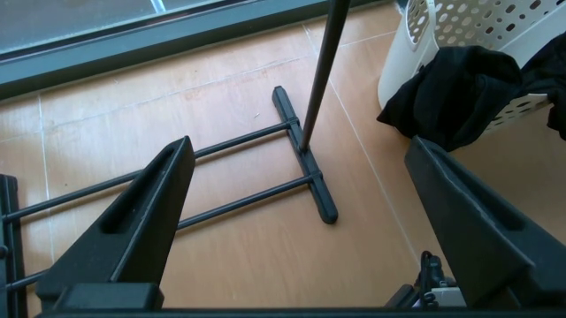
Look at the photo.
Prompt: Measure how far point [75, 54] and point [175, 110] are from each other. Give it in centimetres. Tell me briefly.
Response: Best guess: 32.5 centimeters.

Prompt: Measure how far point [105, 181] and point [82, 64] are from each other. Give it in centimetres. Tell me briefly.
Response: Best guess: 34.7 centimeters.

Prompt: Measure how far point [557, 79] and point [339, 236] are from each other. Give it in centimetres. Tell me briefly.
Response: Best guess: 51.2 centimeters.

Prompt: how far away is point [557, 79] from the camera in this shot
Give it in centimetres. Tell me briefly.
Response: About 49.1 centimeters from the camera.

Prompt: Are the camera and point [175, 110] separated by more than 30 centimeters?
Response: Yep

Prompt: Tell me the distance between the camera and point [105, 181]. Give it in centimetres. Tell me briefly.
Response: 69.9 centimeters, roughly.

